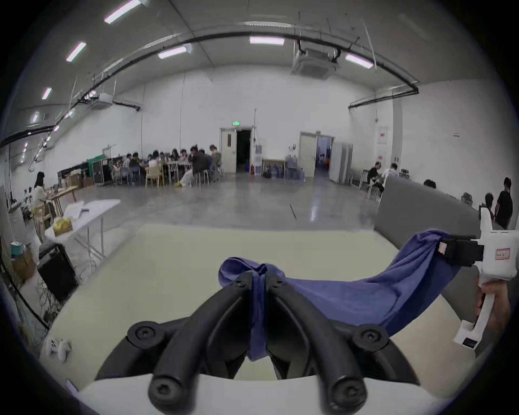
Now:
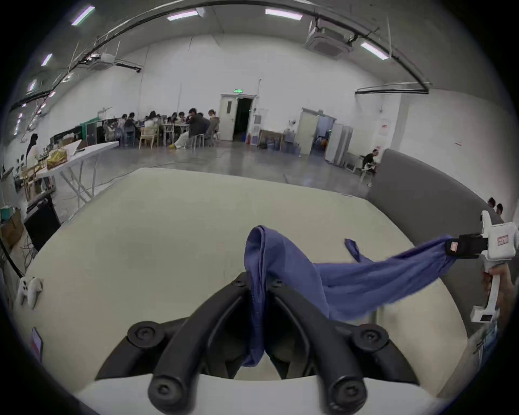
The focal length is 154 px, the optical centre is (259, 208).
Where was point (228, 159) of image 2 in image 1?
[234, 194]
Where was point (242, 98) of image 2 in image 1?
[240, 130]
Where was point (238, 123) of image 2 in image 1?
[239, 155]
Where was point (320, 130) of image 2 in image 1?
[320, 149]
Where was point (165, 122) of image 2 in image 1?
[169, 160]
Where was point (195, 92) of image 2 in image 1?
[195, 128]
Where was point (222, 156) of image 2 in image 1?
[227, 192]
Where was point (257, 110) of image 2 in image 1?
[256, 140]
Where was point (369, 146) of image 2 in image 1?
[372, 159]
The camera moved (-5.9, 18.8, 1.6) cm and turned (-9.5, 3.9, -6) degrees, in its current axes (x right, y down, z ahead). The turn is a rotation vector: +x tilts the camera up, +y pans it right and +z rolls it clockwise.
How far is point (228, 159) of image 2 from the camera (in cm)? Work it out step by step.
Match in image 1: (234, 194)
Lens distortion: small
Without the rotation = (234, 194) rotated by (9.5, -3.9, 6) degrees = (225, 164)
Disparity in y = 164 - 159 = 5 px, too small to triangulate
Depth ≈ 363.1 cm
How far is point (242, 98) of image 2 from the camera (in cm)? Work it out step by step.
Match in image 1: (240, 130)
Lens distortion: too large to triangulate
Depth ≈ 553.6 cm
